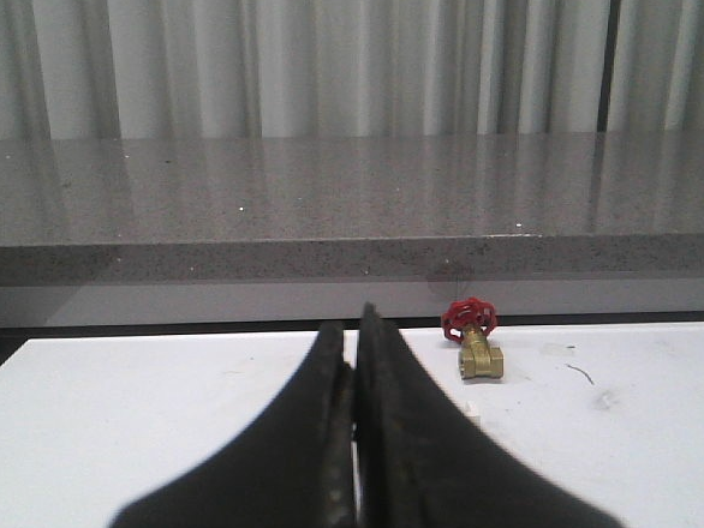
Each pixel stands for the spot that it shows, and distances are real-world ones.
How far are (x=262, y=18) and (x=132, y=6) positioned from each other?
0.23 metres

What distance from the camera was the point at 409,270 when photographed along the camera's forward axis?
0.57m

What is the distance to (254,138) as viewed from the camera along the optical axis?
3.666 feet

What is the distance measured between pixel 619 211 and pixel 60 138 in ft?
3.27

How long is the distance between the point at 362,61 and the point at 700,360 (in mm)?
789

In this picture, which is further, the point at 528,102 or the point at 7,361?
the point at 528,102

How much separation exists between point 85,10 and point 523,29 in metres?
0.81

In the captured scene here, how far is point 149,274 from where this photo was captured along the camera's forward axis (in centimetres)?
57.1

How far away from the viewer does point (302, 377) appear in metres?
0.10

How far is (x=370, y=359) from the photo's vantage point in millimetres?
110

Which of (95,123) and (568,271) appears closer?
(568,271)

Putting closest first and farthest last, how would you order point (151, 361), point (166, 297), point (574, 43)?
point (151, 361) → point (166, 297) → point (574, 43)

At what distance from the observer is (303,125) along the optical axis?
1.15 meters

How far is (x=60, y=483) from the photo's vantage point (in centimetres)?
39.8

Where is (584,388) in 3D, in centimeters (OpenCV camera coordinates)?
(18.9, 10.1, 48.5)

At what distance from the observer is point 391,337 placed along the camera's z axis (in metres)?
0.11

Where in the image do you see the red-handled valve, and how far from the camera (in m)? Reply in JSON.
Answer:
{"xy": [471, 336], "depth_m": 0.517}

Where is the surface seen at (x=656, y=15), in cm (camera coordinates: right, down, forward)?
(57.5, -47.0, 108.7)
